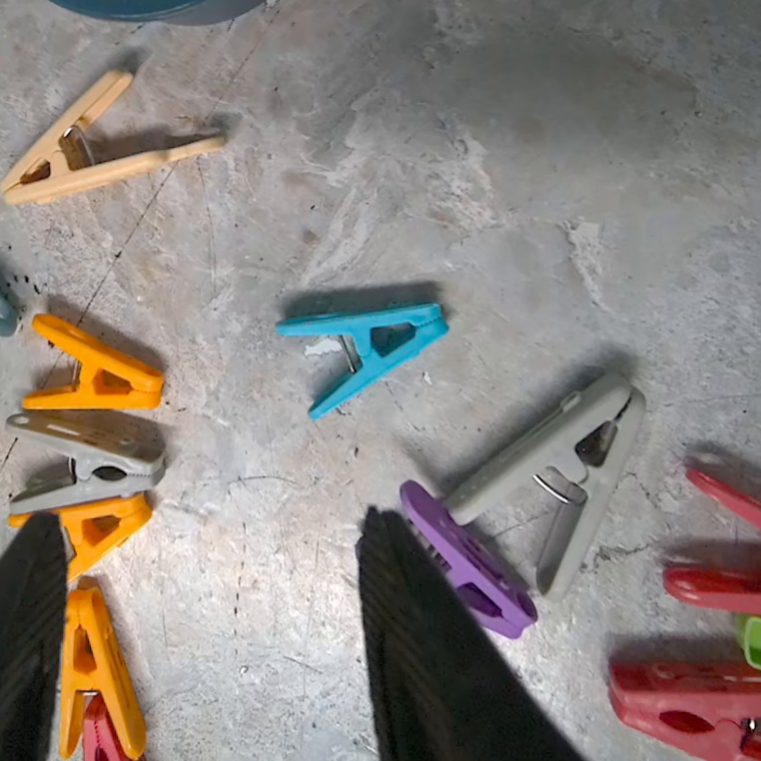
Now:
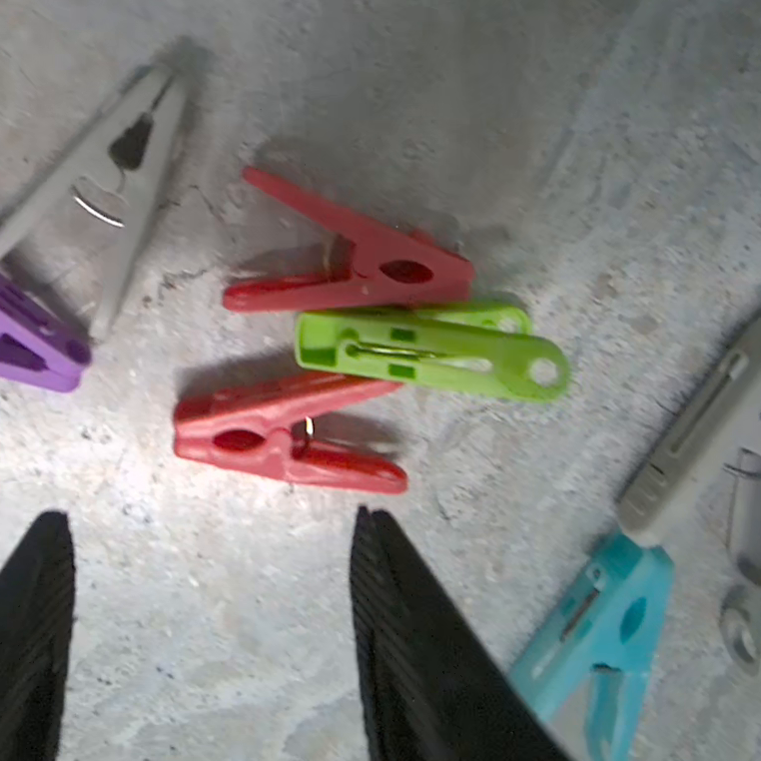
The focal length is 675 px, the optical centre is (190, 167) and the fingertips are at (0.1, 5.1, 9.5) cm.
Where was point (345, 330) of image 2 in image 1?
out of view
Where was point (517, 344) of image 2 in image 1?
out of view
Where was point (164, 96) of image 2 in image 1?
[627, 408]
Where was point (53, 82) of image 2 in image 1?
[506, 370]
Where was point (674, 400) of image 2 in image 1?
out of view
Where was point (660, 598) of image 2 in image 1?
out of view
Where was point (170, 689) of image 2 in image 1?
out of view
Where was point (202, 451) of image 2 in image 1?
[647, 723]
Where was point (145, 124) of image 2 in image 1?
[608, 430]
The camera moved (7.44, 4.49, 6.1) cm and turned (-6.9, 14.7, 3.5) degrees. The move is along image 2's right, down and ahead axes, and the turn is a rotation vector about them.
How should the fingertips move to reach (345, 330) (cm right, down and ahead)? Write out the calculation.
Match in image 1: out of view, so can't triangulate
Estimated depth ≈ 15.2 cm
Right of the camera ≈ 3.5 cm
Down from the camera ≈ 3.4 cm
Offset = (right, down, depth) - fingertips = (3.5, 3.4, 15.2) - (0.1, 5.1, 9.5) = (3.4, -1.7, 5.7) cm
Between the fingers? no
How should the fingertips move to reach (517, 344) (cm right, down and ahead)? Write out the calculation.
Match in image 1: out of view, so can't triangulate
Estimated depth ≈ 13.9 cm
Right of the camera ≈ 6.7 cm
Down from the camera ≈ 3.4 cm
Offset = (right, down, depth) - fingertips = (6.7, 3.4, 13.9) - (0.1, 5.1, 9.5) = (6.6, -1.7, 4.4) cm
Between the fingers? no
